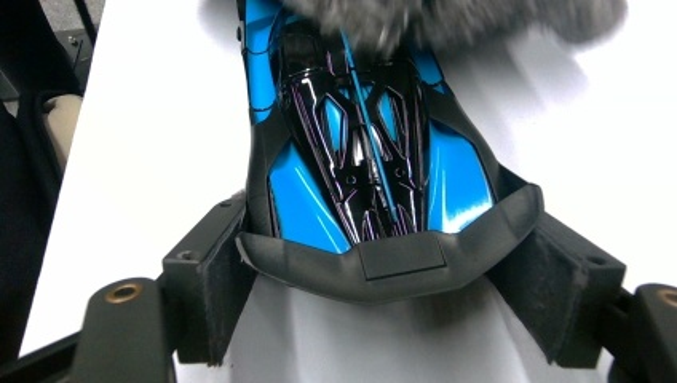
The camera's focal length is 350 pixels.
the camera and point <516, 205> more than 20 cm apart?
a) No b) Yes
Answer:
a)
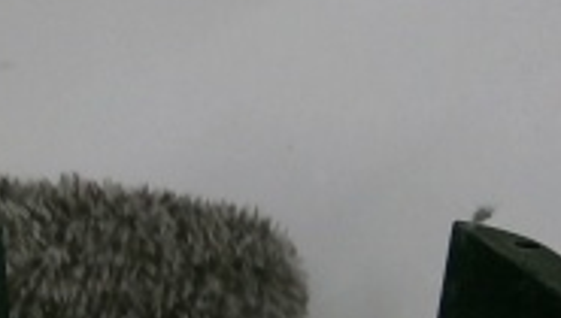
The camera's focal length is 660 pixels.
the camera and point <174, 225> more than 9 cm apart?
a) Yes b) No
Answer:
a)
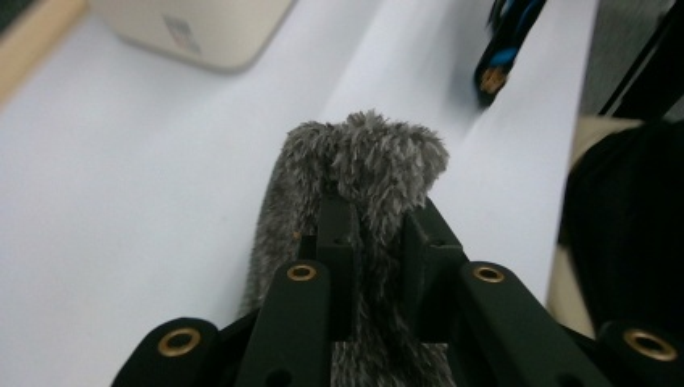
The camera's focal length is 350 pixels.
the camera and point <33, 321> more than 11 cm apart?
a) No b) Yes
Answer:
b)
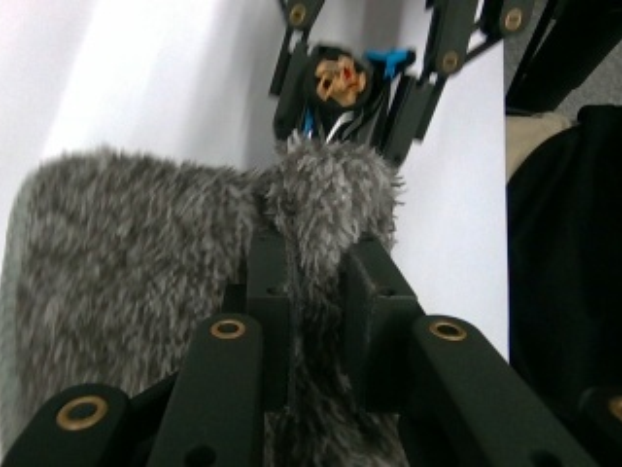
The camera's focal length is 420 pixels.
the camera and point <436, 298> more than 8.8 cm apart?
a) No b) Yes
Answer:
b)
